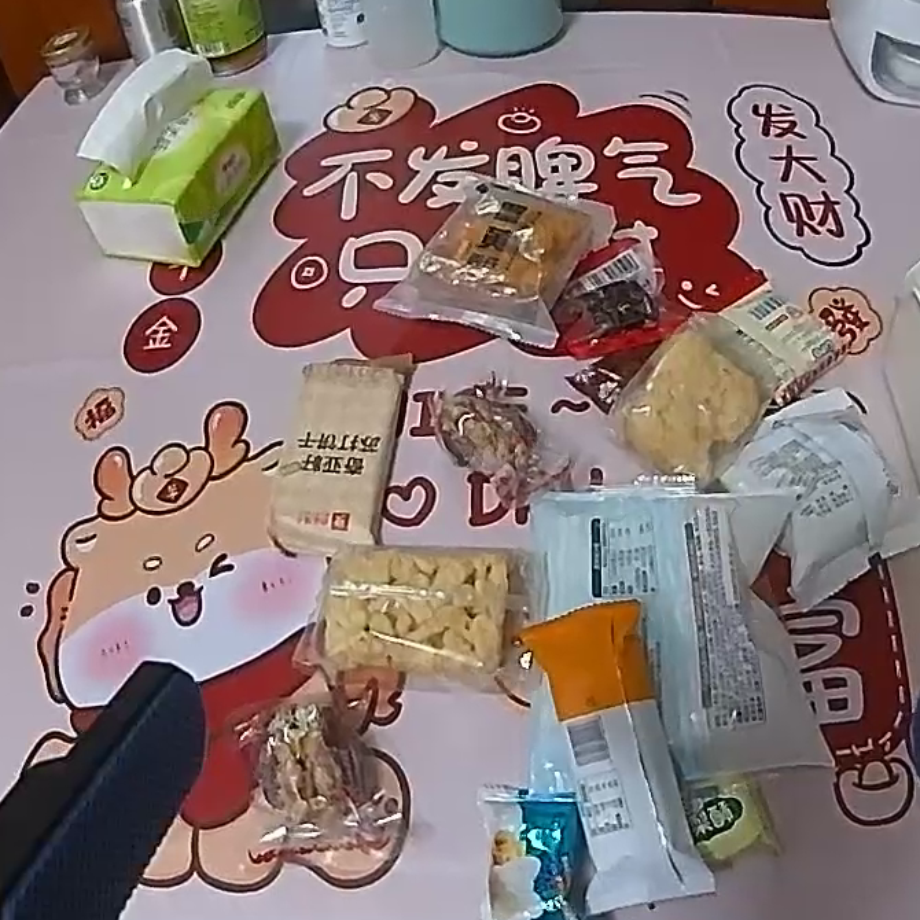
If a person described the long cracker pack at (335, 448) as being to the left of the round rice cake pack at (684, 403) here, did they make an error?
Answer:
no
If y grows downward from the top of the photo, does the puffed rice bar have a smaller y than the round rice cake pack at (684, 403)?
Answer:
no
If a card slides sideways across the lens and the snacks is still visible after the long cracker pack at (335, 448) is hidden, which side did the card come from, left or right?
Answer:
left
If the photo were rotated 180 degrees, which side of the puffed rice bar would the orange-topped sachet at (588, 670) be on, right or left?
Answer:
left
